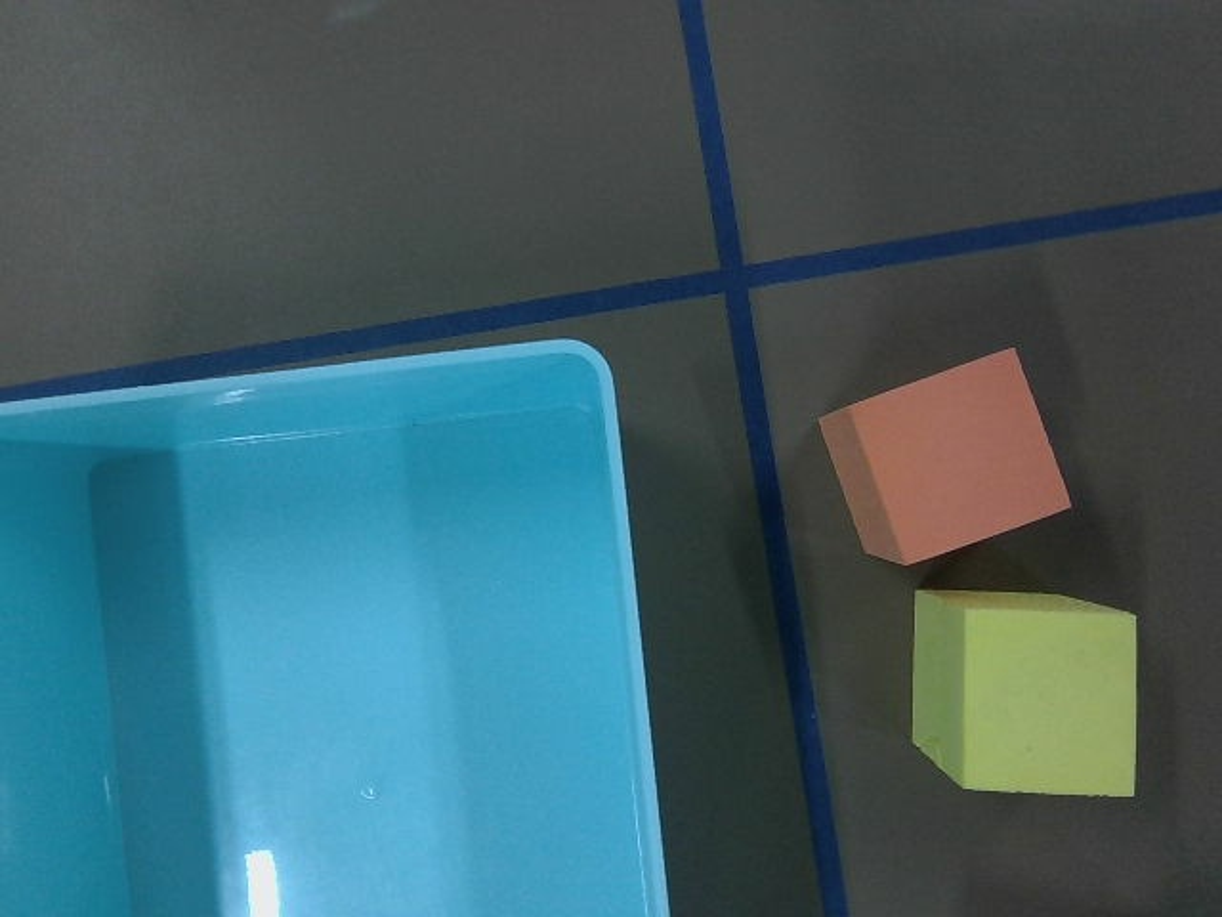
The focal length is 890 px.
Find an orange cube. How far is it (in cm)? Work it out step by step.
Position in the image: (944, 459)
Endpoints: (847, 497), (1043, 426)
Size in the image = sqrt((1043 - 847)^2 + (497 - 426)^2) = 208 px
Actual size ≈ 7.6 cm
Distance = focal length * actual size / size in the image = 890 * 7.6 / 208 = 32.5 cm
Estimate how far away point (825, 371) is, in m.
0.375
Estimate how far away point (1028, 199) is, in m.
0.372
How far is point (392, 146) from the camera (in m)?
0.382
